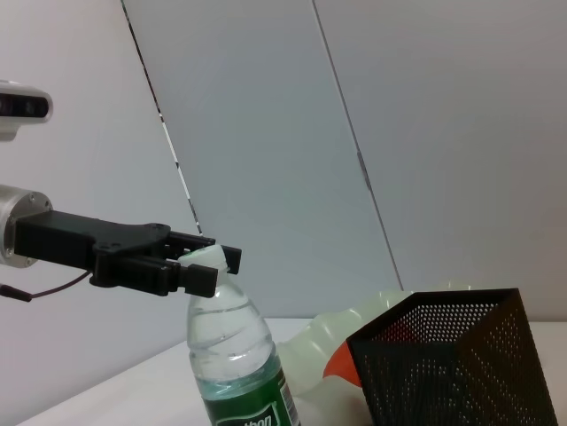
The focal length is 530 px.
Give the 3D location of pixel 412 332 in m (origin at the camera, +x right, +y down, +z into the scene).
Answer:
(0.078, 0.075, 0.341)

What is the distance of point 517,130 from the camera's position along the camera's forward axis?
0.495 meters

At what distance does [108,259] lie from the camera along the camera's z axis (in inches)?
13.84

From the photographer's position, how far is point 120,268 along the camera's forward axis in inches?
13.90

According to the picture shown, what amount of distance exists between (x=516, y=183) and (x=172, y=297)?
0.601 meters

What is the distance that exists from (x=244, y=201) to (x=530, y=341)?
57.6cm

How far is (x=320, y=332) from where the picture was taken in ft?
1.794

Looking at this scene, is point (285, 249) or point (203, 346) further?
point (285, 249)

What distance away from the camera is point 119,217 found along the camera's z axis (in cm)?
87.7

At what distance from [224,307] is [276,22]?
1.420 feet

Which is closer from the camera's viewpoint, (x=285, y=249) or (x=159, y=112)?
(x=285, y=249)

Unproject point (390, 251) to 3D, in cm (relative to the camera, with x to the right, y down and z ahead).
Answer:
(12.2, 4.5, 65.0)

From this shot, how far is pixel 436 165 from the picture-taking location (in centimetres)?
56.6

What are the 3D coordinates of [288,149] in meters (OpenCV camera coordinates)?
(-0.001, -0.087, 0.725)

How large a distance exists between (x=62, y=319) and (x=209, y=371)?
0.543 meters

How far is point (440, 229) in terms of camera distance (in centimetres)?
58.6

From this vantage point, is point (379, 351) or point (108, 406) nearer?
point (379, 351)

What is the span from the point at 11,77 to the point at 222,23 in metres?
0.336

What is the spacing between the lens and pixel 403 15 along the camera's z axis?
543mm

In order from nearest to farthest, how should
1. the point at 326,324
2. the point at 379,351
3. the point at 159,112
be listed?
the point at 379,351
the point at 326,324
the point at 159,112

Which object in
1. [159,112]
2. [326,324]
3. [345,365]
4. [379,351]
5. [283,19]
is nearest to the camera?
[379,351]

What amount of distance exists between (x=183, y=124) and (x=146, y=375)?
39.8 cm

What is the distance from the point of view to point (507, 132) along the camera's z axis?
1.647ft
